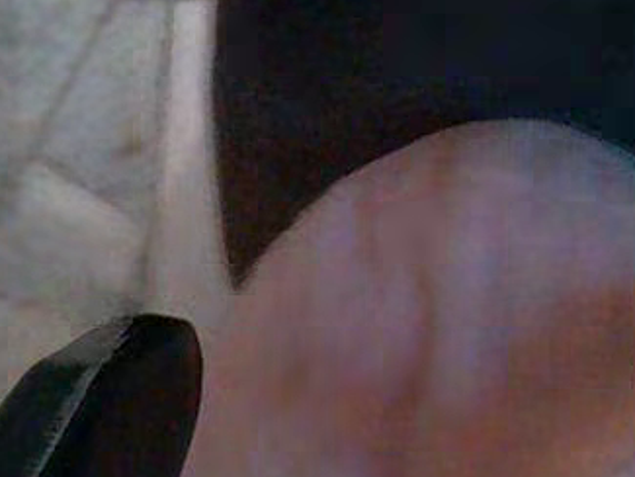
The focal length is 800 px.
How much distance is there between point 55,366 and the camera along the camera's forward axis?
0.080 m

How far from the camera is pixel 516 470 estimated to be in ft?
0.371

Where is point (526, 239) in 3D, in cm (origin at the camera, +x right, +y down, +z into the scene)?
(3.2, 0.0, 11.9)

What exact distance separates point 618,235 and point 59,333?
386 mm

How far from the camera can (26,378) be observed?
78 millimetres

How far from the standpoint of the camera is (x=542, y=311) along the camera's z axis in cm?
11.5

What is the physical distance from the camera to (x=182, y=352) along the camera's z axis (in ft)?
0.319

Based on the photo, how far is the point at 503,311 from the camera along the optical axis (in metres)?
0.118

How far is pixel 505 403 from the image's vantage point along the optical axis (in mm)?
121

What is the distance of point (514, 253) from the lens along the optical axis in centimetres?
11.9

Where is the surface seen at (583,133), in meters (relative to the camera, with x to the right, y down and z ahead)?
(0.047, -0.018, 0.137)

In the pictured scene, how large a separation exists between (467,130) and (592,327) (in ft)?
0.153

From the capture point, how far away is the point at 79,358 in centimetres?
8.1

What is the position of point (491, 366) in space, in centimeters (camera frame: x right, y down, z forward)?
(2.8, 2.0, 12.3)
